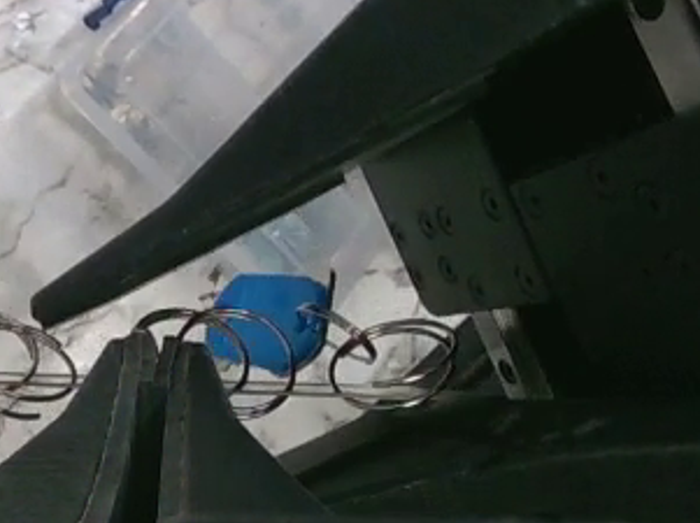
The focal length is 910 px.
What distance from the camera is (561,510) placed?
0.141 metres

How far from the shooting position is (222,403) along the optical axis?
113 millimetres

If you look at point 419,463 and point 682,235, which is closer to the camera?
point 682,235

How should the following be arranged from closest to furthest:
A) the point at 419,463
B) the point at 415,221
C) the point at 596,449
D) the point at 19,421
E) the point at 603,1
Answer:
1. the point at 603,1
2. the point at 596,449
3. the point at 419,463
4. the point at 415,221
5. the point at 19,421

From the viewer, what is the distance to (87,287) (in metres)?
0.162

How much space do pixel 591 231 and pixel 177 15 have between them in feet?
0.824

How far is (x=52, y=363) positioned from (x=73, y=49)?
11.9 cm

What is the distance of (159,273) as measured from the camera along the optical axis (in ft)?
0.525

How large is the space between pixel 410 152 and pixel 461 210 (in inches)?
0.67

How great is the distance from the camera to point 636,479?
132mm

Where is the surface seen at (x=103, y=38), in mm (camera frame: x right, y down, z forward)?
(-94, -85, 337)

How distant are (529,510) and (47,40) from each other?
10.30 inches

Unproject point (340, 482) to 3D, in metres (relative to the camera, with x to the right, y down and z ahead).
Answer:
(-0.002, 0.040, 0.166)

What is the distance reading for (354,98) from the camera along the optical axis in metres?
0.139

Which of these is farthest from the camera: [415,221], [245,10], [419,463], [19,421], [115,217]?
[245,10]

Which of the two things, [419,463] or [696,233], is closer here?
[696,233]

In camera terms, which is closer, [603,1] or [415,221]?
[603,1]

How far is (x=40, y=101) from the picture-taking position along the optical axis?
327mm

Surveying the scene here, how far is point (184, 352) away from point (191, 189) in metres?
0.031

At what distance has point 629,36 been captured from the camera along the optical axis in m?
0.132

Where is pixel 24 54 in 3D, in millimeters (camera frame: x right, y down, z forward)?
(-121, -77, 324)

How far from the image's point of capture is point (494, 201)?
0.544ft

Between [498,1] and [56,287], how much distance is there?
3.72 inches
